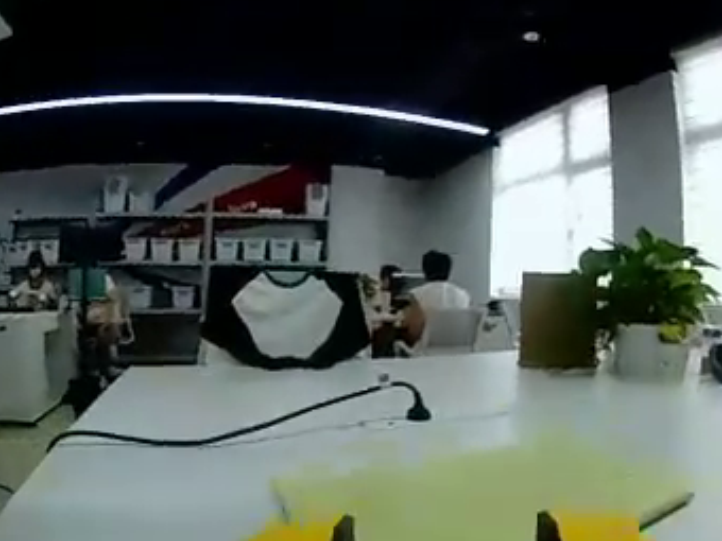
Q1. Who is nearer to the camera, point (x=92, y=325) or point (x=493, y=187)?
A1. point (x=92, y=325)

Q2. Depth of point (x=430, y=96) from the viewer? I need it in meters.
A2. 4.00 m

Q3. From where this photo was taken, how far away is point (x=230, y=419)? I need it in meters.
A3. 0.64 m

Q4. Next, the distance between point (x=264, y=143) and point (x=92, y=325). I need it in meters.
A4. 2.99 m

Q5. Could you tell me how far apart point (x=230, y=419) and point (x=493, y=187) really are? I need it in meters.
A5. 4.43 m

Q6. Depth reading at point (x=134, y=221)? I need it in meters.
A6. 5.00 m

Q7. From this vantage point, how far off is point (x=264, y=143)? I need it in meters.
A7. 5.39 m

